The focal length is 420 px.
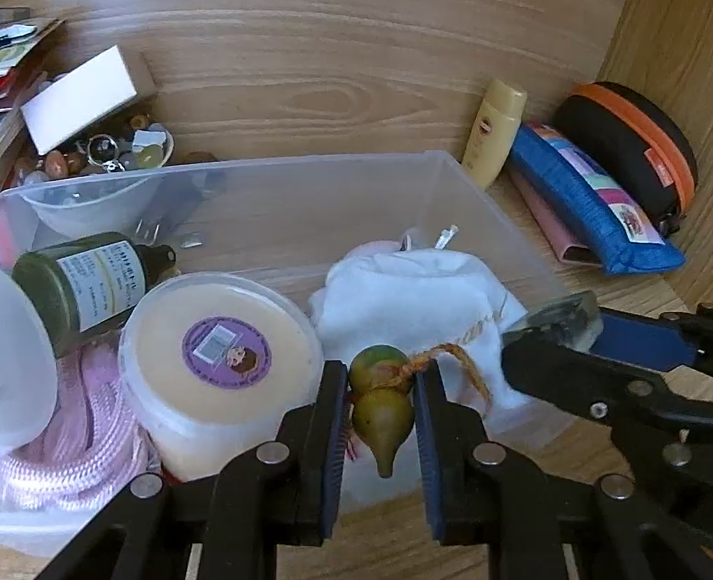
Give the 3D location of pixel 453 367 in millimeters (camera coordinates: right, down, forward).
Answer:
(30, 24, 127)

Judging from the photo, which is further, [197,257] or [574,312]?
[197,257]

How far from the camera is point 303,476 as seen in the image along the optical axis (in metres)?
0.077

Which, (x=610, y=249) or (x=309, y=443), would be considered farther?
(x=610, y=249)

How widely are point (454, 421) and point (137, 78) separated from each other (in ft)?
0.793

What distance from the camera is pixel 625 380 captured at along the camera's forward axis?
0.306ft

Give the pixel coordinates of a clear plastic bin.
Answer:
[275,195]

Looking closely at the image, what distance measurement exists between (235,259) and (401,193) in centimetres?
10.8

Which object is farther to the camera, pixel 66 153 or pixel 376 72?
pixel 376 72

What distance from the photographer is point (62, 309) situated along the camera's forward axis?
0.121 metres

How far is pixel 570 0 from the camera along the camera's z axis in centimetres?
28.7

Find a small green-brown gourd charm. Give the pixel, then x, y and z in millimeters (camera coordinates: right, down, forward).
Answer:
[381, 407], at (6, 31, 107)

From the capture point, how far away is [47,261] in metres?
0.119

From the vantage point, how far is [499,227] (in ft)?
0.646

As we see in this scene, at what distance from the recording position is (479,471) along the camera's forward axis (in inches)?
2.91

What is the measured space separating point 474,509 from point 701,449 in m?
0.054

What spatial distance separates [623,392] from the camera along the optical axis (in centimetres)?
9.1

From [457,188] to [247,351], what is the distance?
151 mm

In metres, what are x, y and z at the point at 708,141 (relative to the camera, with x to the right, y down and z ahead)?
(0.310, -0.128, 0.256)
